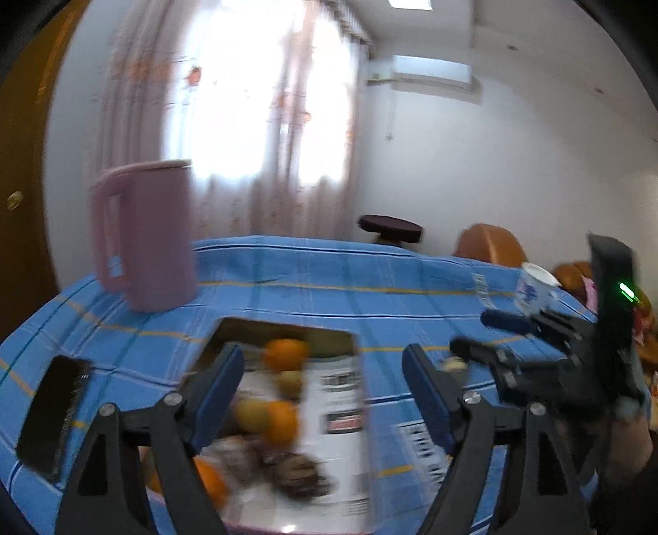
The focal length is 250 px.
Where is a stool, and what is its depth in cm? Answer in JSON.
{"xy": [391, 228], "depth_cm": 203.7}
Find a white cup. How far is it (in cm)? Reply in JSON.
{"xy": [535, 290], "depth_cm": 39.6}
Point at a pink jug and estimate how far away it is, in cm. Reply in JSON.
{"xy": [144, 234], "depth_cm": 26.9}
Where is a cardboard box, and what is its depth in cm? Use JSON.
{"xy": [288, 329], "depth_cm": 25.7}
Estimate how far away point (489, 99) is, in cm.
159.9
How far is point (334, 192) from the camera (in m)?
2.176
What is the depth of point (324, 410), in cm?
21.1
